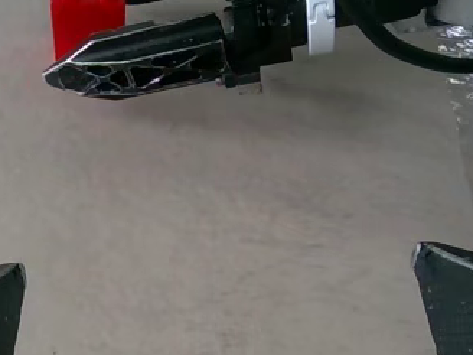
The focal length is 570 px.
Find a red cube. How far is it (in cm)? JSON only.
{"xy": [90, 5], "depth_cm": 23.7}
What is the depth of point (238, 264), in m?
0.204
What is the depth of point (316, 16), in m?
0.206
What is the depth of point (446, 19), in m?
0.230
